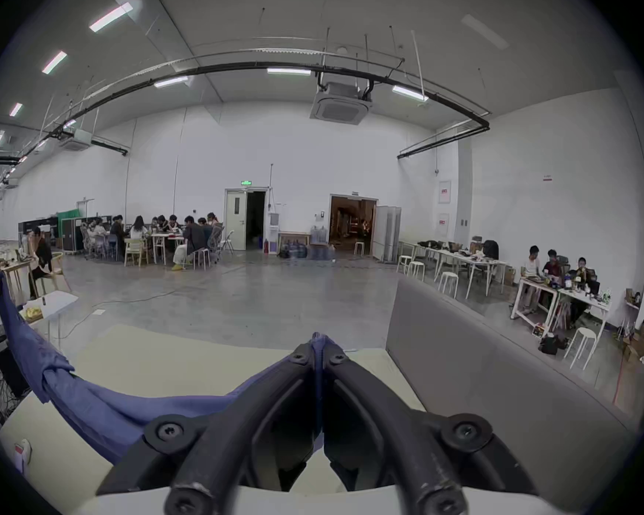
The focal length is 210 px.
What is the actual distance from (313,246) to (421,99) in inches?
223.30

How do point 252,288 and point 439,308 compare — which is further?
point 252,288

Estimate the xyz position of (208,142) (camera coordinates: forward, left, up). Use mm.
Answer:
(5687, 3804, 3870)

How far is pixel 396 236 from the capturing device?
6.224m

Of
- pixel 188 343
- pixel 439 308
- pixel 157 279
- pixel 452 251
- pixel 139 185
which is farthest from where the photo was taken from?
pixel 139 185

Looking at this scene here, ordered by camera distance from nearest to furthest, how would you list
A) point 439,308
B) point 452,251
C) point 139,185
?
1. point 439,308
2. point 452,251
3. point 139,185

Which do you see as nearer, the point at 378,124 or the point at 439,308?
the point at 439,308

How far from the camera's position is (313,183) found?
21.460 ft

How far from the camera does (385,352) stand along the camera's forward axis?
1.194 m

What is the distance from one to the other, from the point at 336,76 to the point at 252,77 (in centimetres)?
237.8

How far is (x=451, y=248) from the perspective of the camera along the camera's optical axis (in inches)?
184.02

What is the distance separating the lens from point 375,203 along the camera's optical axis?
7.109m

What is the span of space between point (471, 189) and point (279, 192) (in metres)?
6.758

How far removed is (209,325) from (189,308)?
0.572 metres

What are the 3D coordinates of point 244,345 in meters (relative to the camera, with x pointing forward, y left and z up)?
(1.908, 0.782, -0.889)

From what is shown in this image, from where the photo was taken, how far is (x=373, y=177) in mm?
6783

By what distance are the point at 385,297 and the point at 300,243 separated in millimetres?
3523

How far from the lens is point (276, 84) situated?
476.9cm

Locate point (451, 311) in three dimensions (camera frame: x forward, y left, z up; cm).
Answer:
(69.5, -49.8, -20.7)

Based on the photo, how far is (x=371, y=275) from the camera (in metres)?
5.082

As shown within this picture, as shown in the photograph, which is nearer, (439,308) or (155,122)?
(439,308)

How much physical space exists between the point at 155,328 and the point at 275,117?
685.0 centimetres

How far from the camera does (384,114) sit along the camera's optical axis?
621.3 cm
